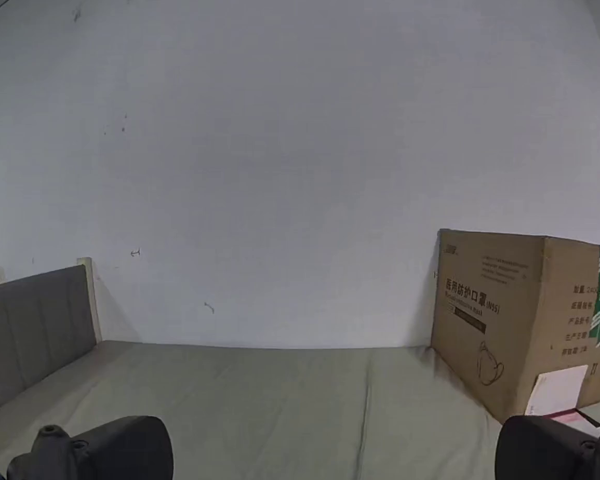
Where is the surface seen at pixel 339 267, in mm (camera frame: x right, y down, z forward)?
(149, 105, 1109)

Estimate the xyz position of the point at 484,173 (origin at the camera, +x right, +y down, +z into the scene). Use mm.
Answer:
(754, -303, 1055)

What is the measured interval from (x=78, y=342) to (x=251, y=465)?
0.968 metres

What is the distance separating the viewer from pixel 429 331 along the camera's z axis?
1.106 metres

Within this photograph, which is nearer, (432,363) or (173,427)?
(173,427)

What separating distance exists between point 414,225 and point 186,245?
0.897 metres

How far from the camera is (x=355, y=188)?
1091mm

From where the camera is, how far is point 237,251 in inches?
44.18

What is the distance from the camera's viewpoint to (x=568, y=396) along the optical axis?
0.492 meters

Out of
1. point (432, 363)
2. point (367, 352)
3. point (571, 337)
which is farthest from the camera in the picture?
point (367, 352)

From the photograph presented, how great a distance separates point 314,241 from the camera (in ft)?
3.637

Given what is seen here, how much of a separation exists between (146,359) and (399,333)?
1.011m

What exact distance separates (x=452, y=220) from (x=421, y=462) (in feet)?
2.967

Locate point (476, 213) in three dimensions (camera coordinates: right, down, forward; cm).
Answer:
(71.3, -12.8, 106.8)

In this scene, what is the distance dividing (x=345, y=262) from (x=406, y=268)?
0.246m

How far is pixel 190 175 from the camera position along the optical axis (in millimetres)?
1116

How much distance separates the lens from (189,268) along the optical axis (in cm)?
113.4

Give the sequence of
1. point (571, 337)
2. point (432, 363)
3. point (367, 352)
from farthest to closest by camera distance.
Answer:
point (367, 352)
point (432, 363)
point (571, 337)

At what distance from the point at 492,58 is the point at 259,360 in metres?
1.652

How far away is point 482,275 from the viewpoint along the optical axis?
0.770 metres

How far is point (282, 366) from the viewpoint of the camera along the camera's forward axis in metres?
0.959

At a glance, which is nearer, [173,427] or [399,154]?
[173,427]

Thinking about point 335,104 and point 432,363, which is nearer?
point 432,363
